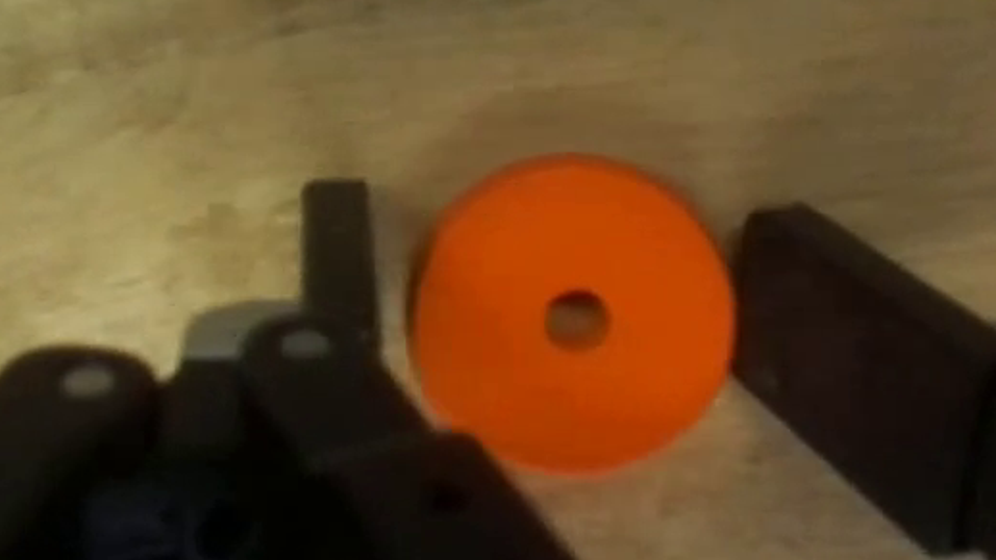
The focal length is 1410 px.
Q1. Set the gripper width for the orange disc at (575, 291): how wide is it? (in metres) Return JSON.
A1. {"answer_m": 0.035}

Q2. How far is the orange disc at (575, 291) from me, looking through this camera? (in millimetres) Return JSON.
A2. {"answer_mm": 156}

